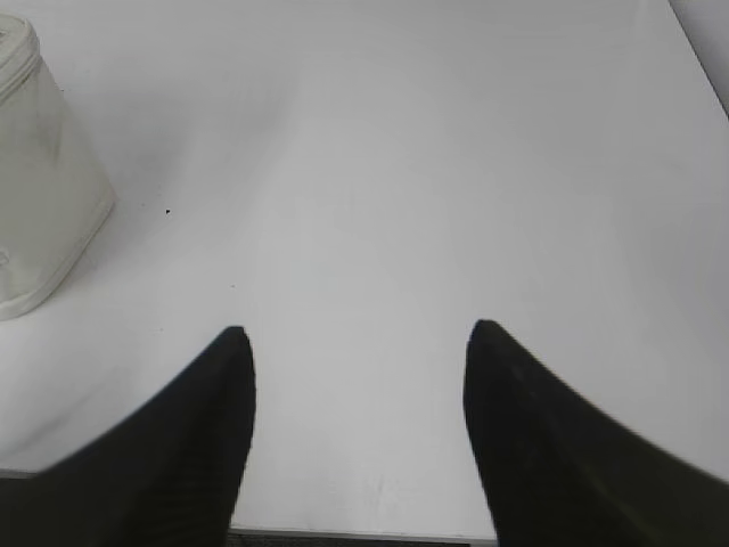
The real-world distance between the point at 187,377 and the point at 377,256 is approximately 30.1 centimetres.
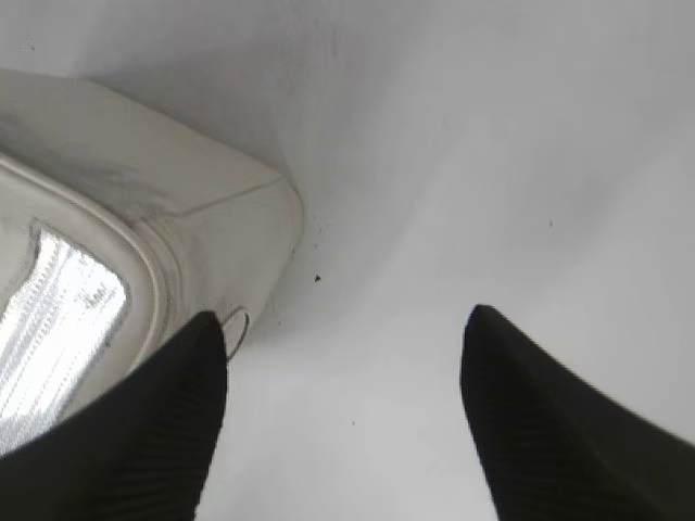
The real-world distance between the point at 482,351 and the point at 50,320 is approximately 16.8 centimetres.
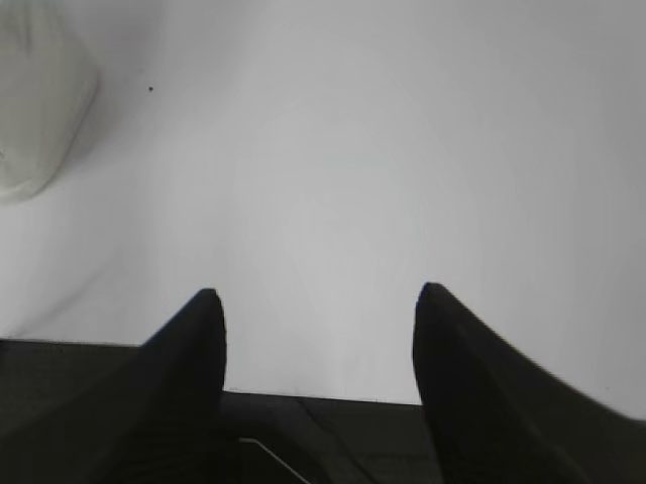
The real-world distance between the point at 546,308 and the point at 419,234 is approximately 8.9 centimetres.
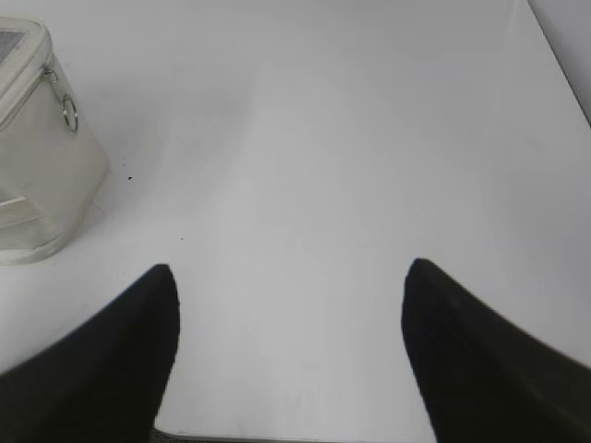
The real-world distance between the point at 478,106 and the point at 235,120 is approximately 25.4 centimetres.
